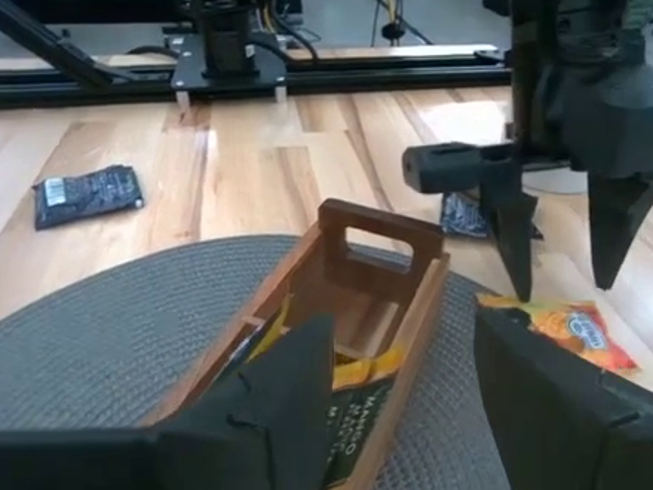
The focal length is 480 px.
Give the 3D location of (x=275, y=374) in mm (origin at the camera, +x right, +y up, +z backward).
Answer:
(-7, -19, -72)

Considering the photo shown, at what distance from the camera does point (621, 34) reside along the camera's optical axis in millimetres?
224

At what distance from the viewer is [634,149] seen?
7.49 inches

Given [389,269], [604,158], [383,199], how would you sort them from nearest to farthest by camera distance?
1. [604,158]
2. [389,269]
3. [383,199]

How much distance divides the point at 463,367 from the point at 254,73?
0.43 metres

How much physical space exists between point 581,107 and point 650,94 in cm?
2.8

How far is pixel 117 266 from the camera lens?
322mm

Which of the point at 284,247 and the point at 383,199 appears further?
the point at 383,199

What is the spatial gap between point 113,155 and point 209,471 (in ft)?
1.51

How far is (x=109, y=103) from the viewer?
1.794 feet

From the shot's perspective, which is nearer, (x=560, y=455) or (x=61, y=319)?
(x=560, y=455)

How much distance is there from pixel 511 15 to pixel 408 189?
0.560 ft

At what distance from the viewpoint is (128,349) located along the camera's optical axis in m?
0.27

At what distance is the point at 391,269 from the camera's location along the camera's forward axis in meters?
0.26

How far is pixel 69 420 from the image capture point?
234mm

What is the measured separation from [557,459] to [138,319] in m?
0.26

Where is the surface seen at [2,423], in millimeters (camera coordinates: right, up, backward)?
(-150, -83, -234)

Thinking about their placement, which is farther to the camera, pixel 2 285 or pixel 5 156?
pixel 5 156

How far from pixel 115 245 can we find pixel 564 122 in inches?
11.57

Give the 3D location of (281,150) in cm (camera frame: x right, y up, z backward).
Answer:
(-4.1, 8.8, -45.8)

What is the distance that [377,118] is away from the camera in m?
0.52

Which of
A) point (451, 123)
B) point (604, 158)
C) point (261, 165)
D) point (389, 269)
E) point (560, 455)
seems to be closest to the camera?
point (560, 455)

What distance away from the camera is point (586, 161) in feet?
0.68
